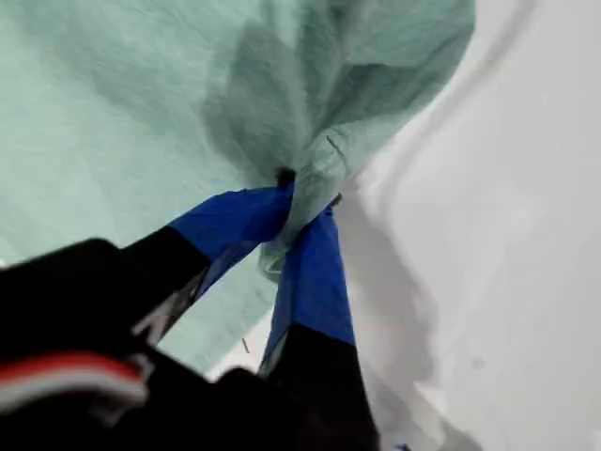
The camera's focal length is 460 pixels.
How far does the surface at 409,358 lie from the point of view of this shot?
Maybe 25.0 centimeters.
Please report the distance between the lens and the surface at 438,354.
The depth is 24.3 centimeters.
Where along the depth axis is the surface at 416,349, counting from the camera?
24.6 centimeters, roughly.
